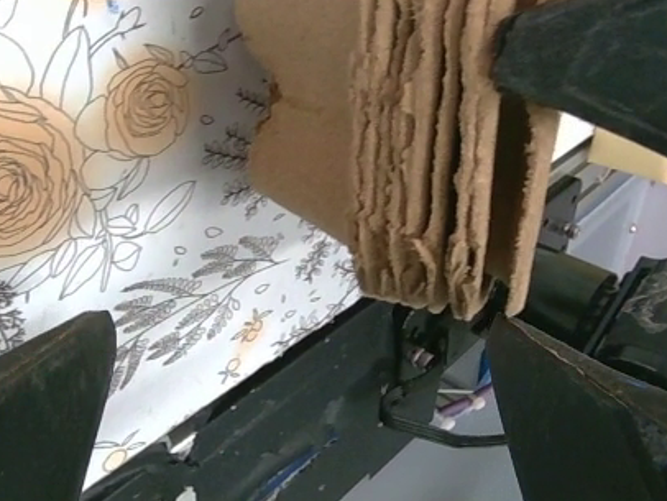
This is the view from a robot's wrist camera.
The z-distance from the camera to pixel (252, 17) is 0.170 m.
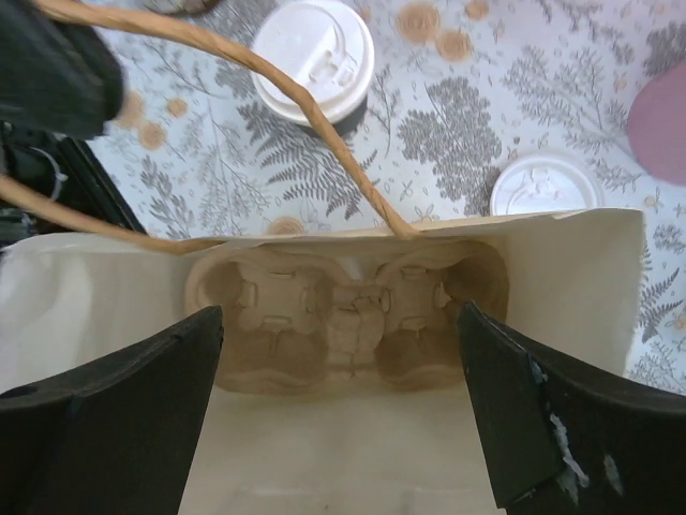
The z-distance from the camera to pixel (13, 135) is 0.433 m.
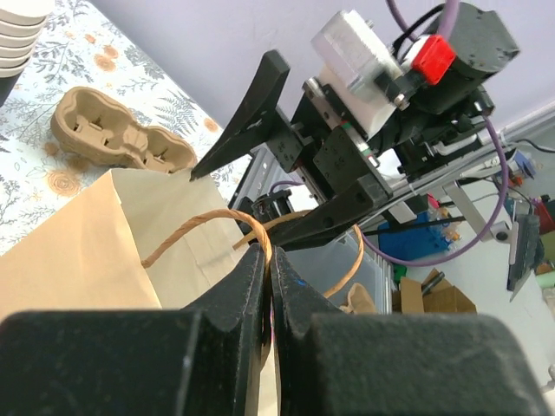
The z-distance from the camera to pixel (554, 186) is 2.674 m.
